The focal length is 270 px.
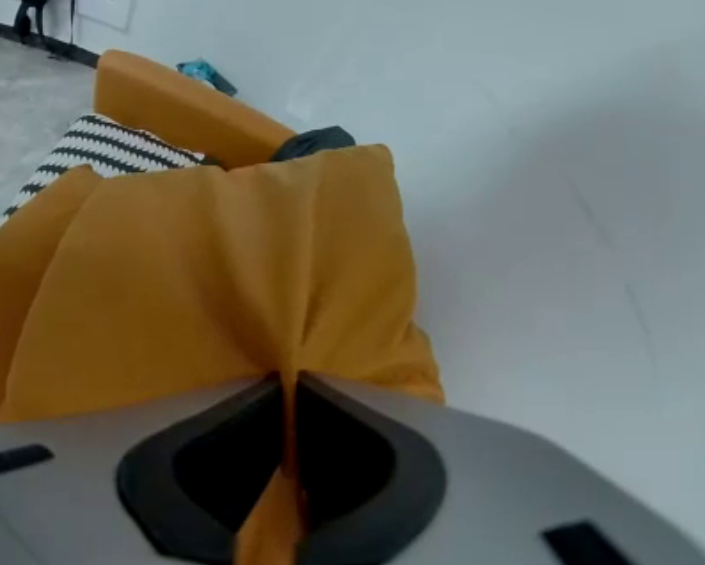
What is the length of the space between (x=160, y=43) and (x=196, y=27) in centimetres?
19.9

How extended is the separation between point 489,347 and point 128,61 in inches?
34.38

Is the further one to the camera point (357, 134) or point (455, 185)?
point (357, 134)

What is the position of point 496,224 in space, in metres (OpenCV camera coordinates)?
(0.166, -0.061, 0.298)

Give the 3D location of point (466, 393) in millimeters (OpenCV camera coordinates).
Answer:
(119, 114, 273)

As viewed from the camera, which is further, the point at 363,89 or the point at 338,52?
the point at 338,52

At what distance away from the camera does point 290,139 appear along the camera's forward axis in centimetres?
62.7

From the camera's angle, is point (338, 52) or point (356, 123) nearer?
point (356, 123)

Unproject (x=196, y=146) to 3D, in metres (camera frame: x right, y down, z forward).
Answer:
(-0.407, -0.362, 0.573)

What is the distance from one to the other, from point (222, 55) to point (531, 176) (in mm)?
1270

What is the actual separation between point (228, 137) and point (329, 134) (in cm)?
26.4

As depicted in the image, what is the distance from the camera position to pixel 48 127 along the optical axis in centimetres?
51.9

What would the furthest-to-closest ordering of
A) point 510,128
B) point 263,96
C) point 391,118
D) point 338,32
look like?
point 263,96 > point 338,32 > point 391,118 > point 510,128

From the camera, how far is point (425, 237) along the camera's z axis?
0.376 m

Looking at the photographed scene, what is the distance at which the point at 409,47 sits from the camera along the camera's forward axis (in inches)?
20.37

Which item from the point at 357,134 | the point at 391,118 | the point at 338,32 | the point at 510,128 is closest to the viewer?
the point at 510,128

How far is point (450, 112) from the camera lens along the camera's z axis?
15.38 inches

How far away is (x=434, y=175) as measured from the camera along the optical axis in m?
0.390

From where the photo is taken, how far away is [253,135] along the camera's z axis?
58.0 cm

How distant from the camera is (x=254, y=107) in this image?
106.2cm

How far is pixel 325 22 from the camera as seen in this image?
2.550 feet

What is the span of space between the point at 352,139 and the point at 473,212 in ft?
1.321

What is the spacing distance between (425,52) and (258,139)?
1.479 ft
